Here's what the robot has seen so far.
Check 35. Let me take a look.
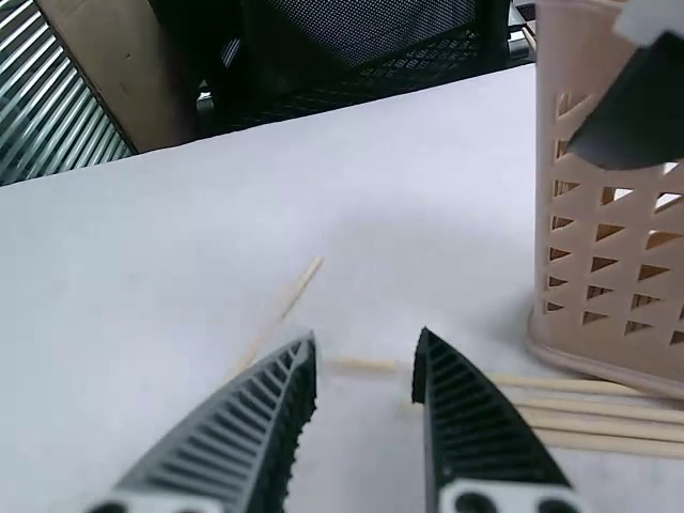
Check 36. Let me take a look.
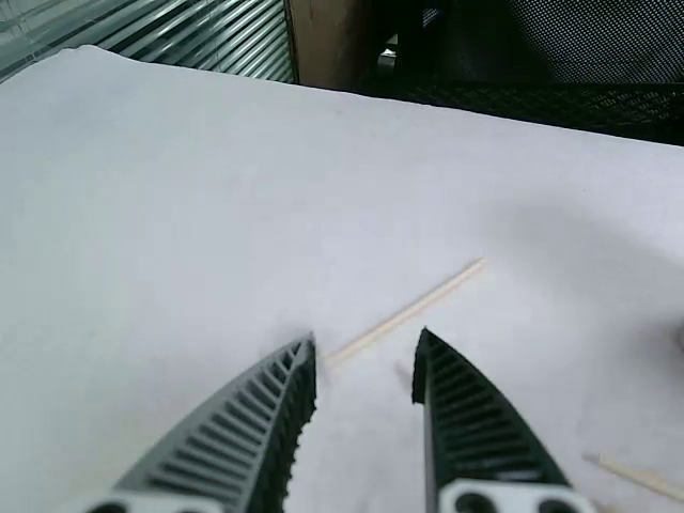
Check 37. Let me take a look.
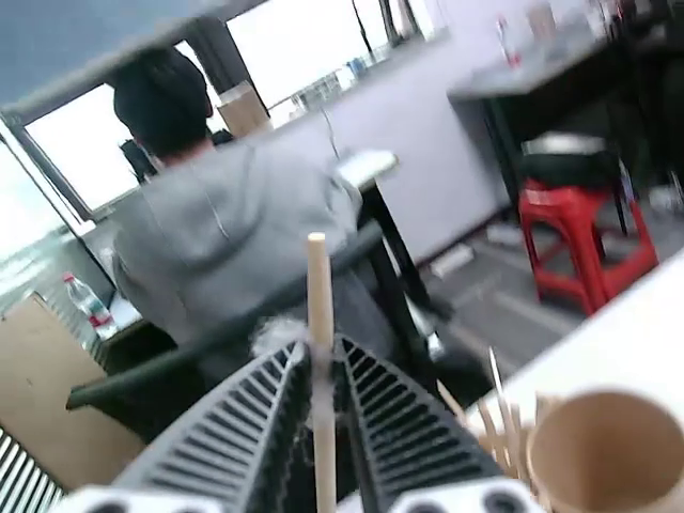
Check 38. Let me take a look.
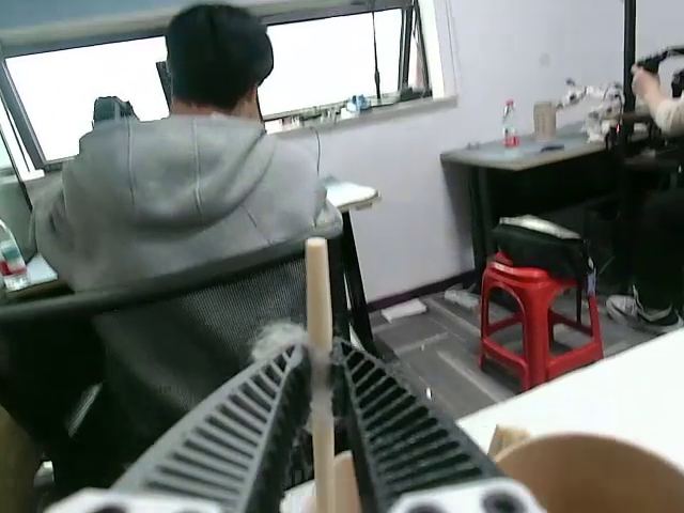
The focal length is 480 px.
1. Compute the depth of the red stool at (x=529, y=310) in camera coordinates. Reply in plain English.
Close to 133.5 cm.
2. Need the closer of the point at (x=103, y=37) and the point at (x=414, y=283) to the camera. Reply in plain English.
The point at (x=103, y=37) is closer to the camera.
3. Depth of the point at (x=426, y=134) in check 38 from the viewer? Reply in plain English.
I'd estimate 205.5 cm.
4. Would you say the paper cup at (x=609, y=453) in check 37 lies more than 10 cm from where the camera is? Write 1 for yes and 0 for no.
1
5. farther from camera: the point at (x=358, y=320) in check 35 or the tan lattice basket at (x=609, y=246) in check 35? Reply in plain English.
the point at (x=358, y=320) in check 35
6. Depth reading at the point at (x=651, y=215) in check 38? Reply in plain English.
156.1 cm from the camera.
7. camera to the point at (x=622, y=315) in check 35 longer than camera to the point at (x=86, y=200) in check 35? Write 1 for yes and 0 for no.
0
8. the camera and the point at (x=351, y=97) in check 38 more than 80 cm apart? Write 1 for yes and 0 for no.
1
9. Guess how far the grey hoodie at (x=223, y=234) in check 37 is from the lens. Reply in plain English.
It's 70.6 cm away.
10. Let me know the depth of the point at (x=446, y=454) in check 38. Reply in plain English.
About 8.5 cm from the camera.
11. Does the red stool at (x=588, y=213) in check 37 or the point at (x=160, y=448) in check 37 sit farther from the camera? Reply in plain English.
Looks like the red stool at (x=588, y=213) in check 37.
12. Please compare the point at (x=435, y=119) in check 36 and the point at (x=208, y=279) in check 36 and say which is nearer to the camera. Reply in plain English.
the point at (x=208, y=279) in check 36
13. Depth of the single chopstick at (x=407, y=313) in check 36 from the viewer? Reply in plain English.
It's 25.8 cm away.
